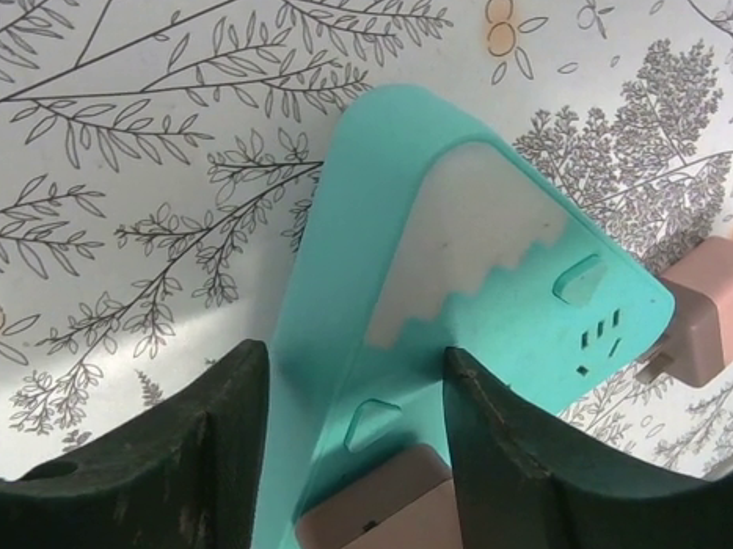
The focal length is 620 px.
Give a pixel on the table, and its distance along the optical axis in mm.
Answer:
[85, 137], 132 mm

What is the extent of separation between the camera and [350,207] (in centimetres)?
12.9

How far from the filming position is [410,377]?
147mm

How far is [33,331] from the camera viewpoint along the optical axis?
14.2cm

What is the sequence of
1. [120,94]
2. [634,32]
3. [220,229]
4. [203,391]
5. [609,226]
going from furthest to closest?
[609,226], [634,32], [220,229], [120,94], [203,391]

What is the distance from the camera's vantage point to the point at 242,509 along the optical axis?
0.377 ft

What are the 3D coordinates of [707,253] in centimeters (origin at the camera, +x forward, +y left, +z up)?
(24.0, -13.2, 0.8)

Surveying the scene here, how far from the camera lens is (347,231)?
130 millimetres

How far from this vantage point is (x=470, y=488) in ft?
0.35

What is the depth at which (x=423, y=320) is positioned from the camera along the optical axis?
13.8 cm

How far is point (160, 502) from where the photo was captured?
69 millimetres

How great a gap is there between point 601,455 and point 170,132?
11.2cm

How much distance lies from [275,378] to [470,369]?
5.3 cm

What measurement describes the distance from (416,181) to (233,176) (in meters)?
0.06

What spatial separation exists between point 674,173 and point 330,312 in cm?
16.0

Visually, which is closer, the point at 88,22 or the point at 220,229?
the point at 88,22

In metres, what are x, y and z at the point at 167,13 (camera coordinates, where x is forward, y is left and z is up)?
(0.132, 0.043, 0.057)

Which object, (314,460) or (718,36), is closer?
(314,460)
